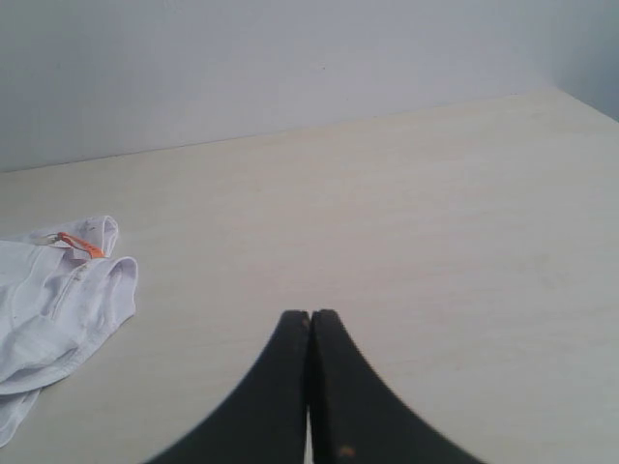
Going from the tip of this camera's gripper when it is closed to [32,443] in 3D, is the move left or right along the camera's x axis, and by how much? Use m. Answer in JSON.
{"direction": "left", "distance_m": 0.172}

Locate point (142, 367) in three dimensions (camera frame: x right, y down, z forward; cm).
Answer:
(-11.7, 10.9, 34.0)

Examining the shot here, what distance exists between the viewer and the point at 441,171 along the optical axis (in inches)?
20.06

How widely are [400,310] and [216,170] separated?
309 mm

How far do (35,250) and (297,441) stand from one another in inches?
18.43

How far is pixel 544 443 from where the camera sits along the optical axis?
0.855 ft

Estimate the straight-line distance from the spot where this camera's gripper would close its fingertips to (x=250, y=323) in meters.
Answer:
0.249

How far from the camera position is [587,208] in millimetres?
425

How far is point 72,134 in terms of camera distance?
0.613 metres

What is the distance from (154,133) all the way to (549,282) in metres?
0.490

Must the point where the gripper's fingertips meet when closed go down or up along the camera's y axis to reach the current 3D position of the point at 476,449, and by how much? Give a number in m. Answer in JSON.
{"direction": "down", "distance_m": 0.096}

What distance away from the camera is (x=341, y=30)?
1.865 ft

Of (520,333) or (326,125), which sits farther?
(326,125)

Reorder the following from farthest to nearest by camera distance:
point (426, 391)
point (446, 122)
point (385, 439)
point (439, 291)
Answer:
point (446, 122)
point (439, 291)
point (426, 391)
point (385, 439)

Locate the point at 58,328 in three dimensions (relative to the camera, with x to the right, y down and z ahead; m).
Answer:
(-0.195, 0.089, 0.377)

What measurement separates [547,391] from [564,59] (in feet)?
1.643

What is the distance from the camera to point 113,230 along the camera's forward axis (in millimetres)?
478

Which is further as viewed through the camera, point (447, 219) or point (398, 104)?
point (398, 104)

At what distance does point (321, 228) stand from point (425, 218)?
96 mm

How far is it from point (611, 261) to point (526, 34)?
35.2 cm

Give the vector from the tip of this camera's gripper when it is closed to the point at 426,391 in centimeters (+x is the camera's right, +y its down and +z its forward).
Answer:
(7.3, 7.7, 17.5)

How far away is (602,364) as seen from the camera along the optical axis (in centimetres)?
29.5

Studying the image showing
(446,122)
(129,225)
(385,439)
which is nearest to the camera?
(385,439)

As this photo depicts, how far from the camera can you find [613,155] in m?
0.493

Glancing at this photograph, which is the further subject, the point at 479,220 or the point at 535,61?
the point at 535,61

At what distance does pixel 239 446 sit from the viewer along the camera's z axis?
64 mm

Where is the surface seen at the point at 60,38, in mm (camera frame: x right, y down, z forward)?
(-277, -197, 538)
